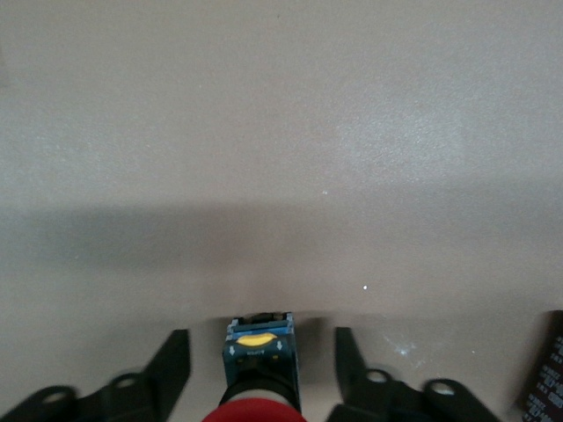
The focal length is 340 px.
* **the surface at x=332, y=158–the red button @ x=257, y=376 distance (cm):** 10
* **the red button @ x=257, y=376 depth value (cm):** 13
* **depth to the surface at x=119, y=158 (cm):** 16
* **measured distance the surface at x=54, y=76 to the surface at x=472, y=331 (cm):** 24
* **the surface at x=62, y=130 distance from the surface at x=119, y=158 (cm):** 3
* **measured depth of the surface at x=54, y=76 (cm):** 16
* **camera range to the surface at x=276, y=35 (cm):** 16
* **the surface at x=250, y=363 depth estimate (cm):** 13
